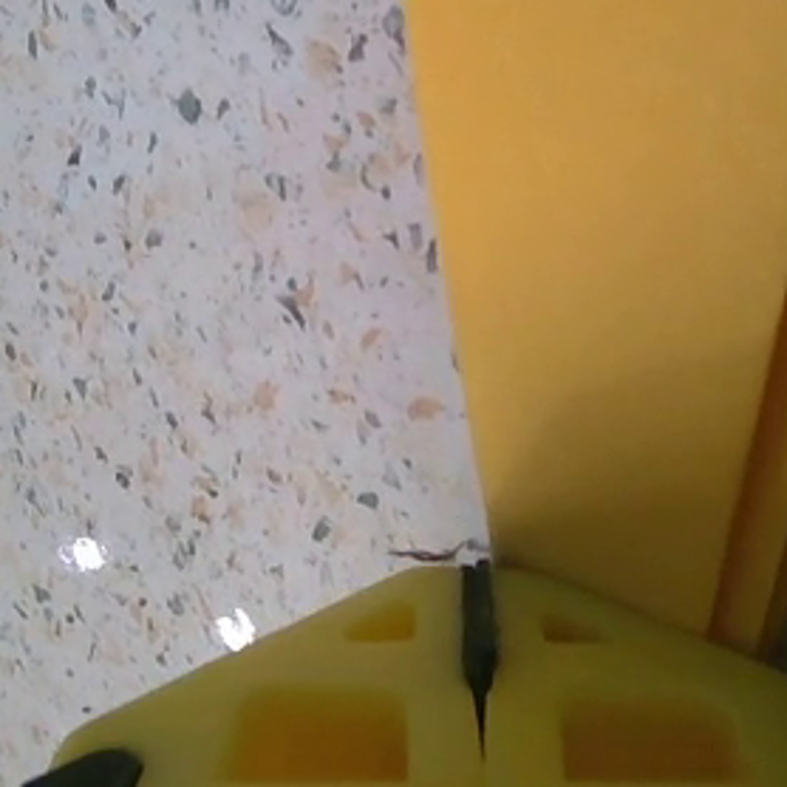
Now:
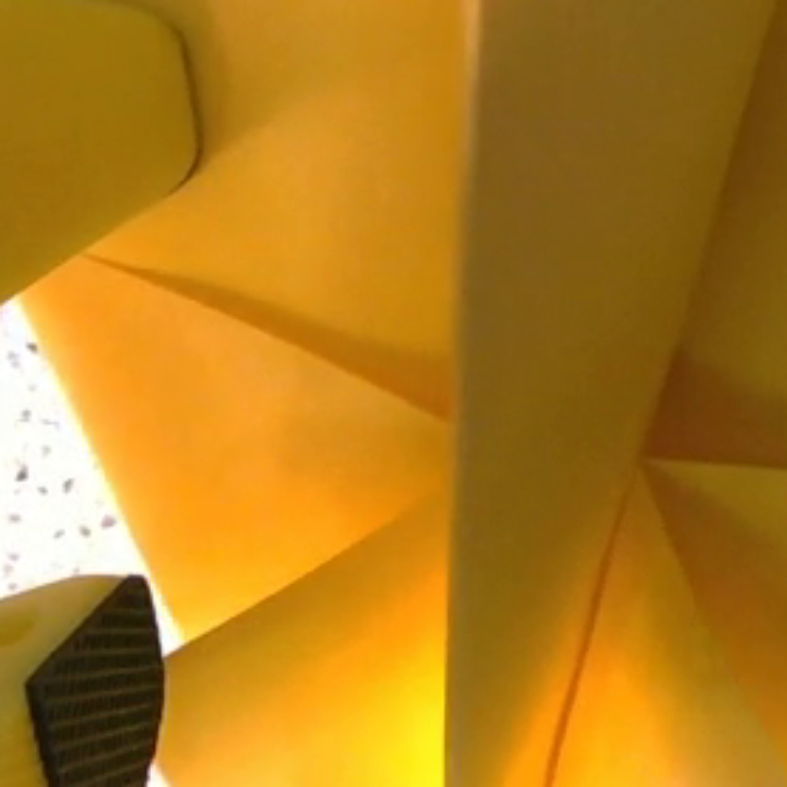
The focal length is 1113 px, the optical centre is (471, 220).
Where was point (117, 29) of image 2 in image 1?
moved
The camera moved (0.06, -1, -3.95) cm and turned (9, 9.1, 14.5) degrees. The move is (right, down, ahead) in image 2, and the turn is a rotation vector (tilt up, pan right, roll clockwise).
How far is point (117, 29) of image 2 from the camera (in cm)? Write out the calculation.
Same point in image 1: it moved, so can't triangulate
Estimated depth ≈ 9.6 cm
